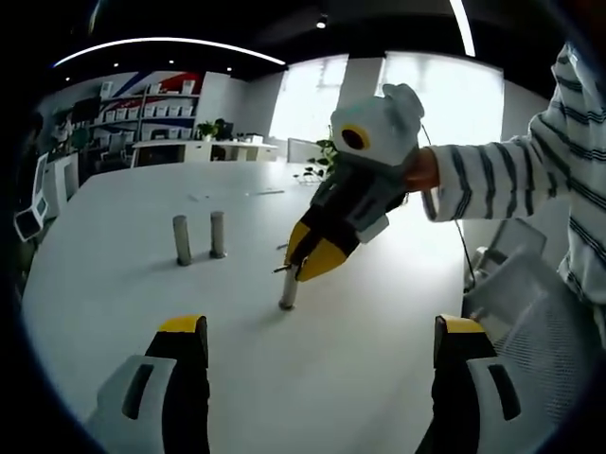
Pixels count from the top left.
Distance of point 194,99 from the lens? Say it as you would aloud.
Three hundred sixty-five centimetres
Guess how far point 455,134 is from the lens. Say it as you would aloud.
One hundred seventy-two centimetres
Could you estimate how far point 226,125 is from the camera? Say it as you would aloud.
Three hundred twenty-six centimetres
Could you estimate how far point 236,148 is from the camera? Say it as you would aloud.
Three hundred fifty-five centimetres
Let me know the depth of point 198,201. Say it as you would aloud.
Forty-three centimetres
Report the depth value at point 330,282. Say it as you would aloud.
Twenty-eight centimetres
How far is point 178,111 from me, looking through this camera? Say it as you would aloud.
Three hundred fifty-two centimetres
